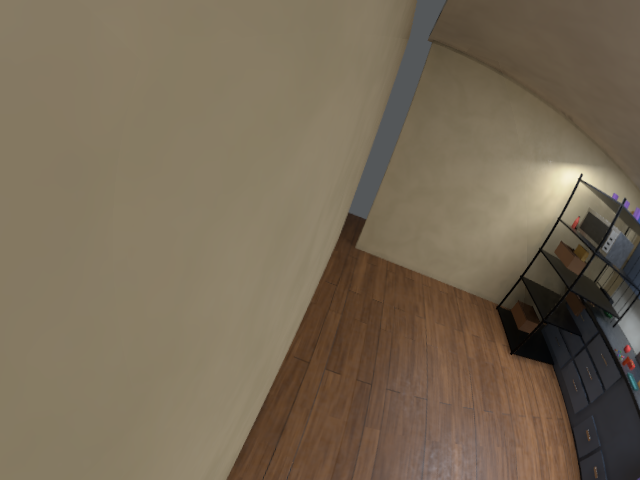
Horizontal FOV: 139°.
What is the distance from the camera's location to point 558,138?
6.599ft

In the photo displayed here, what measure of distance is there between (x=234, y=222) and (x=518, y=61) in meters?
2.640

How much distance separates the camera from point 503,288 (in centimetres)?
308.7

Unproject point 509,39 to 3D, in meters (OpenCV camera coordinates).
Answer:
(1.384, -1.465, 1.170)

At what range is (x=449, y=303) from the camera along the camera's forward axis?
2.956 metres

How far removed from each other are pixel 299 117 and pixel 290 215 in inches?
6.39

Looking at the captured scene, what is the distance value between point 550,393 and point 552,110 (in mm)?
3316

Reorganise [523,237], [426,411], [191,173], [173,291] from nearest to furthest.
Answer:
[191,173]
[173,291]
[426,411]
[523,237]

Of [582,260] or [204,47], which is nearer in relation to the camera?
[204,47]

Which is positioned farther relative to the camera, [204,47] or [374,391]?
[374,391]

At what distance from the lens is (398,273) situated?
320.6 cm

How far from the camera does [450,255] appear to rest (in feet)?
10.189

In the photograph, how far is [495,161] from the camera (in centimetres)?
242.1

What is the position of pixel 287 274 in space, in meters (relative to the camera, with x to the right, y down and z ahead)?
(-0.069, 0.074, 0.558)

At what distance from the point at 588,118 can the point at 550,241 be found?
5.653ft

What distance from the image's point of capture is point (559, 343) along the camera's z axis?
2.339 meters

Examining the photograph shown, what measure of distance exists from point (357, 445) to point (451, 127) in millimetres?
3010

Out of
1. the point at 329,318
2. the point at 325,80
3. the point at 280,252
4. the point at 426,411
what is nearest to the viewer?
the point at 325,80

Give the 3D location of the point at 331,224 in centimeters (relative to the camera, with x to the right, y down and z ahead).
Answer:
(5.5, -7.5, 127.1)

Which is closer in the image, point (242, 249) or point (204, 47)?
point (204, 47)

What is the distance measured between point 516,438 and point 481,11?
342.8cm

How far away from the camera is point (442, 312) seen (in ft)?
9.114

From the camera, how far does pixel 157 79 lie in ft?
0.244
